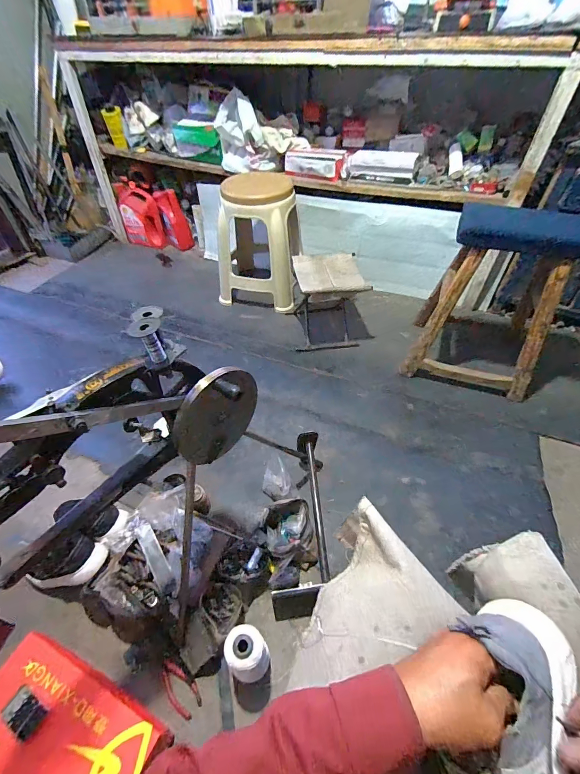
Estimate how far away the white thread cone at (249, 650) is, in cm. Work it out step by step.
Edges: (246, 623), (246, 684)
Actual size ≈ 10.9 cm
Size in the image = 684 − 623 = 61 px
Focal length ≈ 350 px
Depth = focal length × actual size ÷ size in the image = 350 × 10.9 ÷ 61 = 62.5 cm
